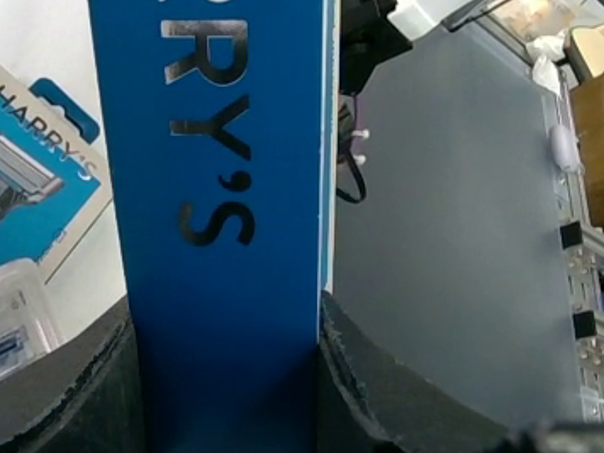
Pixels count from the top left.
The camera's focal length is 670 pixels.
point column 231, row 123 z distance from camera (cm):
10.1
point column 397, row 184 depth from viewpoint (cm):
65.6
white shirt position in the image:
no white shirt visible
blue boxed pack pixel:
column 224, row 133
